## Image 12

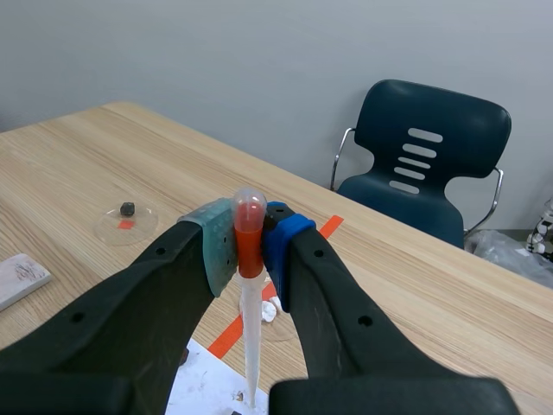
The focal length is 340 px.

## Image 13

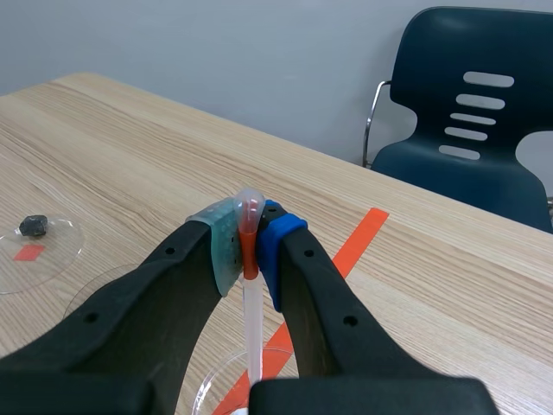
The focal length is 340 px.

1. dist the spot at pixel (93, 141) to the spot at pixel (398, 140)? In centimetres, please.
88.3
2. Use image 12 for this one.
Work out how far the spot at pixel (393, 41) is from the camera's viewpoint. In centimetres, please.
103.7
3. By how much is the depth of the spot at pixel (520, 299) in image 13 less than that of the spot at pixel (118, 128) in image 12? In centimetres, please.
48.2
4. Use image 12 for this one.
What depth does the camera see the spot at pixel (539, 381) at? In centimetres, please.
39.6
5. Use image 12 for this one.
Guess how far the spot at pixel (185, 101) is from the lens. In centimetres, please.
113.9
